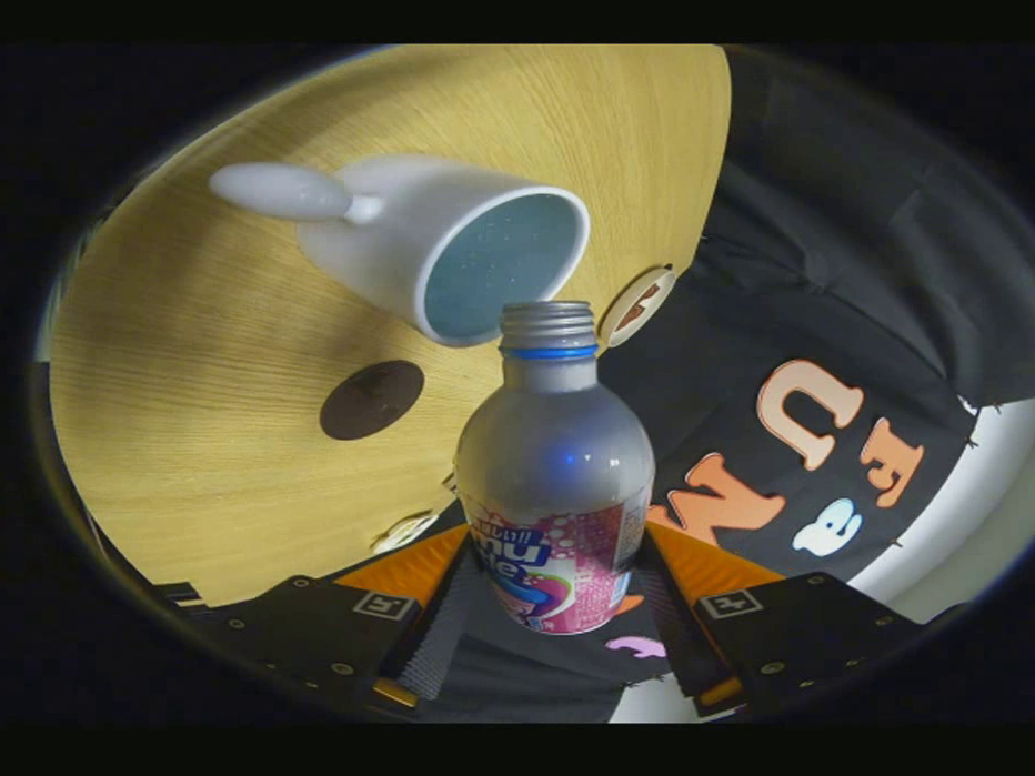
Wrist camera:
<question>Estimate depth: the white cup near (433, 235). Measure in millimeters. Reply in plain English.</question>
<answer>The white cup near (433, 235) is at a depth of 90 mm.</answer>
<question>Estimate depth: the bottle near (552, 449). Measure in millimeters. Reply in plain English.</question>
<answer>The bottle near (552, 449) is at a depth of 97 mm.</answer>
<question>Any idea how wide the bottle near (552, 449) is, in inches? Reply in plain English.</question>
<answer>The span of the bottle near (552, 449) from edge to edge is 2.5 in.</answer>
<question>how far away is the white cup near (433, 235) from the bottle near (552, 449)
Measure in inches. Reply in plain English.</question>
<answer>Straight-line distance, the bottle near (552, 449) to the white cup near (433, 235): 3.0 in.</answer>
